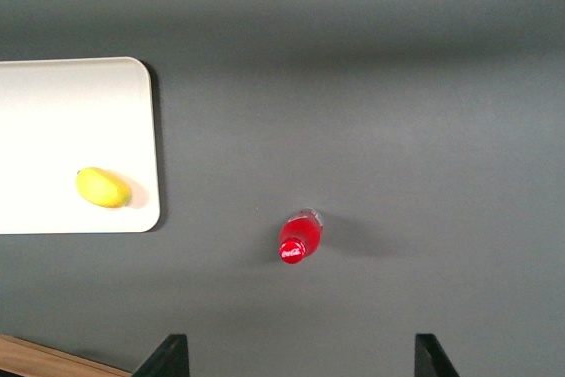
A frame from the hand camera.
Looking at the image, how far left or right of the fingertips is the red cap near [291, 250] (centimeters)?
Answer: Left 2.4cm.
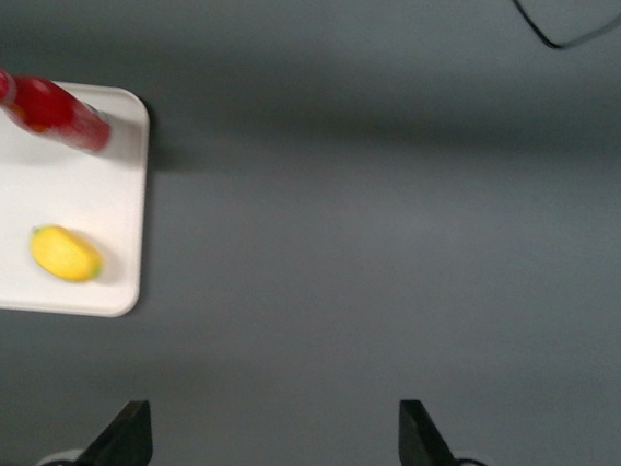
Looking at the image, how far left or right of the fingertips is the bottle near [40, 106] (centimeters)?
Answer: Left 21.2cm.
